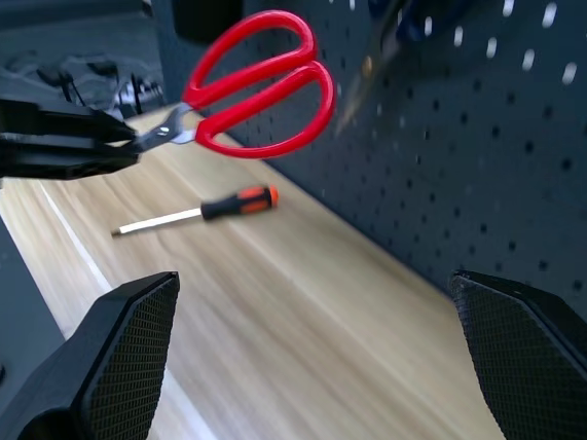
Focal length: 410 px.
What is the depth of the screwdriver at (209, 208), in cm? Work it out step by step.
Physical size ≈ 17.6 cm
Endpoints: (121, 226), (277, 195)
Size in pixels = √((277 - 121)² + (226 - 195)²) = 159 px
Distance from the camera = focal length × physical size / size in pixels = 410 × 17.6 / 159 = 45.4 cm
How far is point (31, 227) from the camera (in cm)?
43.3
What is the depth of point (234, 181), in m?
0.51
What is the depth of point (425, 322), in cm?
36.4
